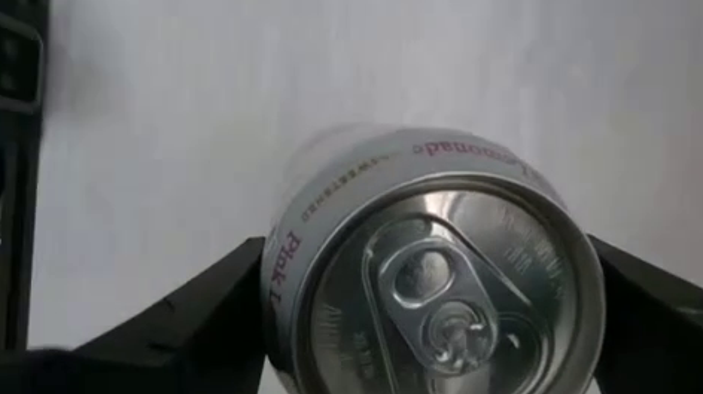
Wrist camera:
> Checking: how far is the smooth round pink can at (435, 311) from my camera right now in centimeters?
The camera is 9 cm from the smooth round pink can at (435, 311).
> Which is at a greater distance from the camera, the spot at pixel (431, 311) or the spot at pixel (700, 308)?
The spot at pixel (431, 311) is more distant.
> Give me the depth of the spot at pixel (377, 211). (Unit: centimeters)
About 9 cm from the camera.
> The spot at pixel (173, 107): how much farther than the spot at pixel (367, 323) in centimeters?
Something like 21 cm.
